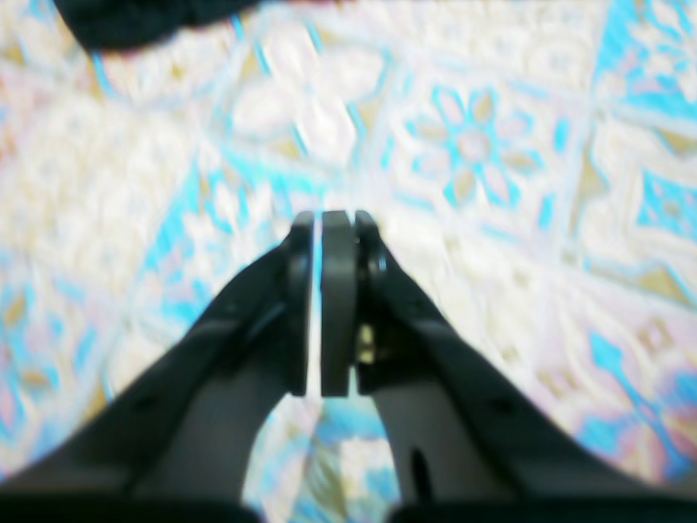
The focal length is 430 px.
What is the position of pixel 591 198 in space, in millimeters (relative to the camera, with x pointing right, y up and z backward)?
(110, 29, -199)

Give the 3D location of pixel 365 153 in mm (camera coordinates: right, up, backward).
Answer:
(8, 53, -213)

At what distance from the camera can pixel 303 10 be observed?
24.0 centimetres

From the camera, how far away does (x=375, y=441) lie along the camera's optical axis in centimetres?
17.2

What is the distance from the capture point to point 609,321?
7.15 inches

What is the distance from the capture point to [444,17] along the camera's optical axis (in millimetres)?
233

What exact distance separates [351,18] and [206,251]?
0.490 feet

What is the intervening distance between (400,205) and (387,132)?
0.040 m

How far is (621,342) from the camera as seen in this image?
178 millimetres

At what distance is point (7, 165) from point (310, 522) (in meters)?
0.234

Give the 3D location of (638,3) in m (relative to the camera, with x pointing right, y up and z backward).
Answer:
(0.149, 0.133, -0.226)

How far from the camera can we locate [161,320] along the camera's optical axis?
0.634 feet

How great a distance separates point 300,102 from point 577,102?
0.447 feet

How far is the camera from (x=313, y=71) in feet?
0.749

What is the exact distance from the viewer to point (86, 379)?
18.8cm

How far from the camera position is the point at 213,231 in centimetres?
20.5

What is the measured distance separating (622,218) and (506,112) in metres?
0.072

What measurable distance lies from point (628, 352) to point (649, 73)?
0.138m
